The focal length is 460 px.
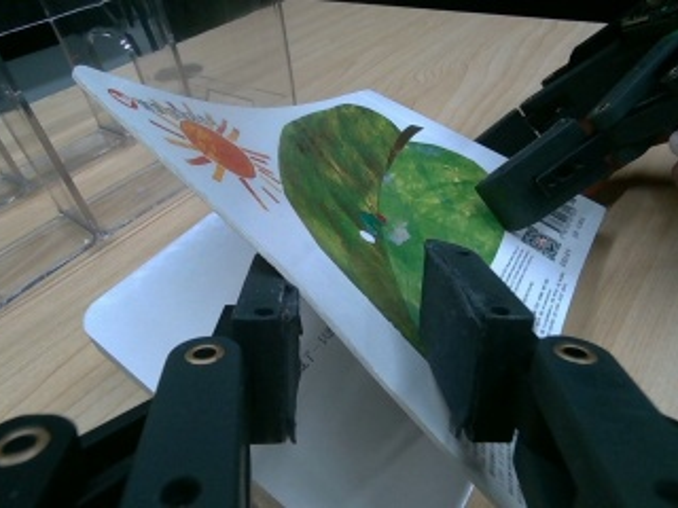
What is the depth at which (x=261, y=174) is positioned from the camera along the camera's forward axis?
121mm

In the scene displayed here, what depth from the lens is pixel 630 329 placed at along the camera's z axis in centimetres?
18.1

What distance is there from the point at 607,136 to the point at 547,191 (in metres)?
0.03

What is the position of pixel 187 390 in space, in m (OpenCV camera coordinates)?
(-0.020, 0.018, 0.059)

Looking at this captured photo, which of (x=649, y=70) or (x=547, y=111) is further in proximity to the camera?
(x=547, y=111)

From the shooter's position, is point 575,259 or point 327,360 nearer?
point 327,360

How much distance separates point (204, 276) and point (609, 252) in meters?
0.18

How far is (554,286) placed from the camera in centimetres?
17.4

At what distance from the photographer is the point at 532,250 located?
180 mm

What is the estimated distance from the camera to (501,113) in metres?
0.32

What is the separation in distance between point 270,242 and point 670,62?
0.501 feet

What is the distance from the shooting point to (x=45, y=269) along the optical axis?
0.770 ft

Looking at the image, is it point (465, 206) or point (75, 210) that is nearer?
point (465, 206)

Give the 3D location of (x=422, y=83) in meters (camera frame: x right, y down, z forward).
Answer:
(0.066, -0.136, 0.370)

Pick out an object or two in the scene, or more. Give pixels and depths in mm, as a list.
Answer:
- white page (185, 307): 134 mm

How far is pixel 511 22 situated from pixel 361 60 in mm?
165

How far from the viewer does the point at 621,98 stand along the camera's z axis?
0.15m

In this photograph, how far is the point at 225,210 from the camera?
0.09 m
